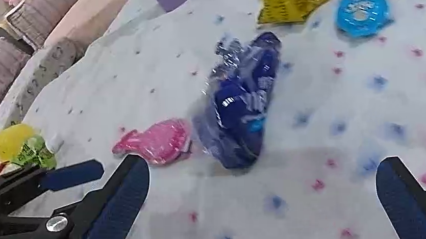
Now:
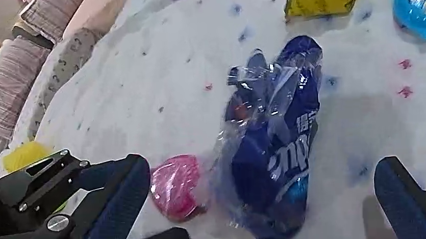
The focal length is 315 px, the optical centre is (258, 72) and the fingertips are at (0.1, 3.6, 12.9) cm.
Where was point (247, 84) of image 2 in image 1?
[228, 56]
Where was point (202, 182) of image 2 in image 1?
[185, 135]
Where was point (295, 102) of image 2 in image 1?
[259, 67]
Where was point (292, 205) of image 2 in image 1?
[252, 134]
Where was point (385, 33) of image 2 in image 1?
[328, 35]
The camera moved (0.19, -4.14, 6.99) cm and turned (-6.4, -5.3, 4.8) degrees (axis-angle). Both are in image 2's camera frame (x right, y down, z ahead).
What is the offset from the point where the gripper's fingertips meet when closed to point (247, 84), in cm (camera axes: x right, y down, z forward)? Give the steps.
Same point in image 1: (228, 56)
Lens distortion: small
Corrected for the turn = (228, 56) rotated by (6.4, 5.3, -4.8) degrees = (254, 22)
Parallax in y = 22 − 84 = -62 px
Pixels from centre = 22 − 72 = -50 px
Depth = (focal length × move down − pixels from centre × move ahead) / parallax = (315 × (-4.14) − (-50) × 6.99) / (-62) = (-1304.1 − (-349.5)) / (-62) = -954.6 / (-62) = 15.4 cm
Right of the camera = (x − centre x) × depth / focal length = (247 − 258) × 15.4 / 315 = -0.5 cm
Down from the camera = (y − centre y) × depth / focal length = (84 − 72) × 15.4 / 315 = 0.6 cm
Offset = (right, down, depth) − fingertips = (-0.5, 0.6, 15.4) − (0.1, 3.6, 12.9) = (-0.6, -3.0, 2.5) cm
Between the fingers? no
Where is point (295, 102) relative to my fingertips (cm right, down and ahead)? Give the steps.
Same point in image 1: (259, 67)
Lens distortion: small
Corrected for the turn = (259, 67) rotated by (6.4, 5.3, -4.8) degrees = (286, 30)
Parallax in y = 30 − 102 = -72 px
Pixels from centre = 30 − 72 = -42 px
Depth = (focal length × move down − pixels from centre × move ahead) / parallax = (315 × (-4.14) − (-42) × 6.99) / (-72) = (-1304.1 − (-293.58)) / (-72) = -1010.52 / (-72) = 14.0 cm
Right of the camera = (x − centre x) × depth / focal length = (295 − 258) × 14.0 / 315 = 1.6 cm
Down from the camera = (y − centre y) × depth / focal length = (102 − 72) × 14.0 / 315 = 1.3 cm
Offset = (right, down, depth) − fingertips = (1.6, 1.3, 14.0) − (0.1, 3.6, 12.9) = (1.5, -2.3, 1.1) cm
Between the fingers? no
